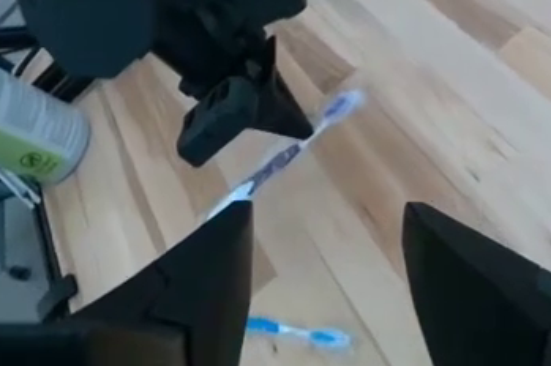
What is the remaining forward travel for the fingers to reach the toothbrush located at (327, 338)? Measure in mm. Return JSON.
=> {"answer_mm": 225}
